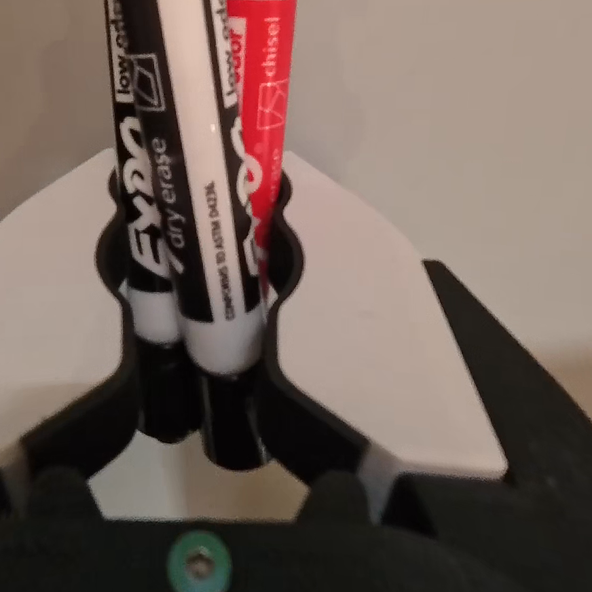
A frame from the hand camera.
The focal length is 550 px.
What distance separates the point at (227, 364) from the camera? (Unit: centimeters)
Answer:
10.9
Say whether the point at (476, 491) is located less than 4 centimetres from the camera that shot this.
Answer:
nope
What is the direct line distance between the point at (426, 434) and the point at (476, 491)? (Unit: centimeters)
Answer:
0.8
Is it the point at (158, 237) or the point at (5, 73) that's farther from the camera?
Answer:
point at (5, 73)
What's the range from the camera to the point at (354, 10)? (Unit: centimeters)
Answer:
16.0
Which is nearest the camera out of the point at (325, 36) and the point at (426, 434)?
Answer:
point at (426, 434)
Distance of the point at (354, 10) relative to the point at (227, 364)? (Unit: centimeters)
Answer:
11.8
